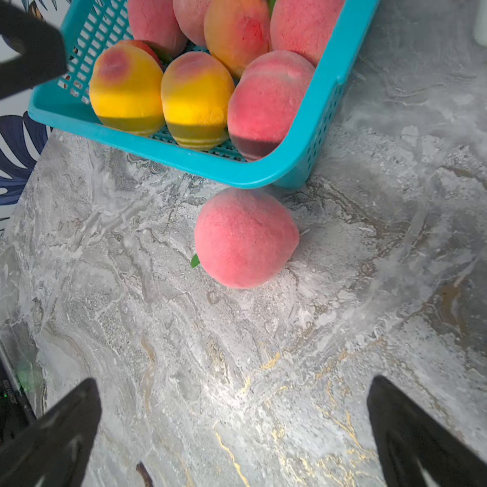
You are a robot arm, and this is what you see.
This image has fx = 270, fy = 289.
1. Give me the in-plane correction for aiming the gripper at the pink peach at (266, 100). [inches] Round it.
1 to the right; 3 up
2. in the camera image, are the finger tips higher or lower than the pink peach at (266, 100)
lower
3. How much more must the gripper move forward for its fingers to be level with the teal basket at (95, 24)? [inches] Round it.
14
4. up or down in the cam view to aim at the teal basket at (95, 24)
up
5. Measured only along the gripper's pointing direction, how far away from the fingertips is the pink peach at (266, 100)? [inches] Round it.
6
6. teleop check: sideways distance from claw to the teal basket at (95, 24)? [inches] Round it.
7 to the left
